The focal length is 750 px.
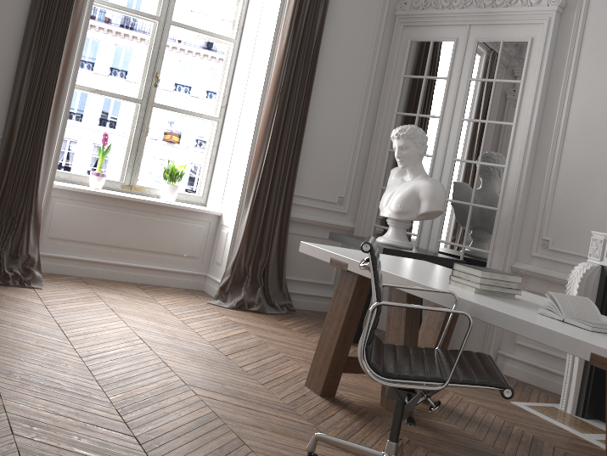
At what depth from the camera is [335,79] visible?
6.49 meters

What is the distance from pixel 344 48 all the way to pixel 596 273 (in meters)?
2.96

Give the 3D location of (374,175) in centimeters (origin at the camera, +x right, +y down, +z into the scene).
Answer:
(63, -47, 662)

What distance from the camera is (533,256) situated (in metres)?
5.54

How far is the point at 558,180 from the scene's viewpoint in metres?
5.45

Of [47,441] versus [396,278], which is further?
[396,278]

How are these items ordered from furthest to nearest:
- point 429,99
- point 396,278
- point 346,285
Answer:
point 429,99, point 346,285, point 396,278

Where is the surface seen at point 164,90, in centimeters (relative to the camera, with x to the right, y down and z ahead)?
(-175, -173, 935)

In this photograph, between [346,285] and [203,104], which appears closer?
[346,285]

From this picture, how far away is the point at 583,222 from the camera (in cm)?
528

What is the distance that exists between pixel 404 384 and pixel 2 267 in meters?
3.56

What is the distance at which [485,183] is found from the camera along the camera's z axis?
5.82 meters

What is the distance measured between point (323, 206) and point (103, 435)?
3.90m

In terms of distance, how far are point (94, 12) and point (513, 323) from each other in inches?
294

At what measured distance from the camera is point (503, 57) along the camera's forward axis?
5.79 meters

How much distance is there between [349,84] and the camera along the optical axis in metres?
6.56

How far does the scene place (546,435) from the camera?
13.8 feet

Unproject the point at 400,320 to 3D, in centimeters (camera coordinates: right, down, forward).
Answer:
(51, 49, 406)

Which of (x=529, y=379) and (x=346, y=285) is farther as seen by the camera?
(x=529, y=379)

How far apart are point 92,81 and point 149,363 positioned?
228 inches

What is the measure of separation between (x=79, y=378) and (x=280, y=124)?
3116 millimetres

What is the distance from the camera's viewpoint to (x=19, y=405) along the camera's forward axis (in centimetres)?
307

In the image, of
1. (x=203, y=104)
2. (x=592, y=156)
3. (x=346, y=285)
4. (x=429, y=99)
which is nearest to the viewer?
(x=346, y=285)
